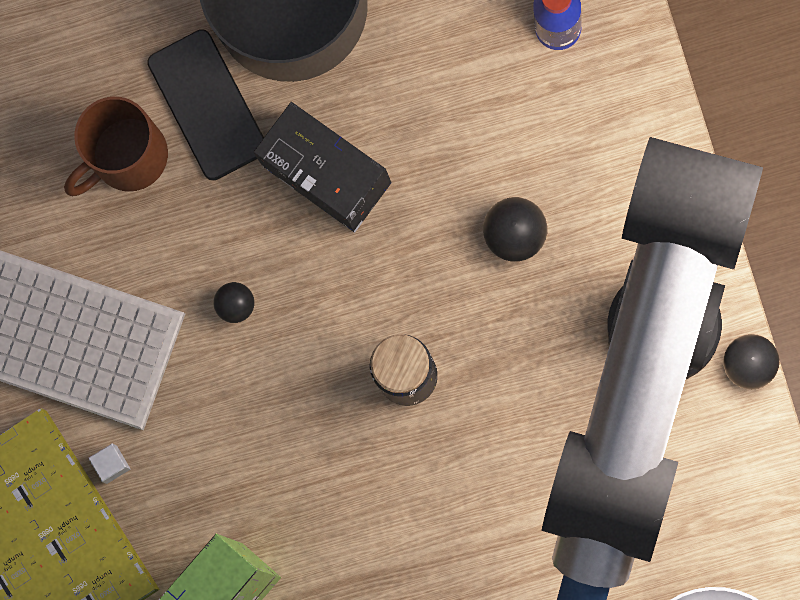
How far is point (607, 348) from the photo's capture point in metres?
2.659

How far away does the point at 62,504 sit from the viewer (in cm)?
264.8

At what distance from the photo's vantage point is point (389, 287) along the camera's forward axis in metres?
2.686

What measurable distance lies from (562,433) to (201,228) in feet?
1.436

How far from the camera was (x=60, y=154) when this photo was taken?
107.59 inches

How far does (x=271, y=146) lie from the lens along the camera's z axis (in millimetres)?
2636

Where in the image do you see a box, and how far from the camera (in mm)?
(322, 166), 2629 mm

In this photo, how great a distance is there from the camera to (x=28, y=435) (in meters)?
2.661

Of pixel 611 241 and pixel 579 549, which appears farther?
pixel 611 241

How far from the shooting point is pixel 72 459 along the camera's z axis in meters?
2.655

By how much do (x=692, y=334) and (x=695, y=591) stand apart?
51.4cm

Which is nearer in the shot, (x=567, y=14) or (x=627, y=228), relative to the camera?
(x=627, y=228)

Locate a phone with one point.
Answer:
(206,104)

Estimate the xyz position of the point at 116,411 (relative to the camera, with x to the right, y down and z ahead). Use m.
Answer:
(-0.295, 0.116, 2.674)

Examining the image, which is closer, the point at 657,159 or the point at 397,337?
the point at 657,159

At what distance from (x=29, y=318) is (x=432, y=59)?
1.656ft

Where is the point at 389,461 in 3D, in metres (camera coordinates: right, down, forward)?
(-0.011, 0.167, 2.659)

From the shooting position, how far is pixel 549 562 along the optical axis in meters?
2.632

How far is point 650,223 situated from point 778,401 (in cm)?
60.1
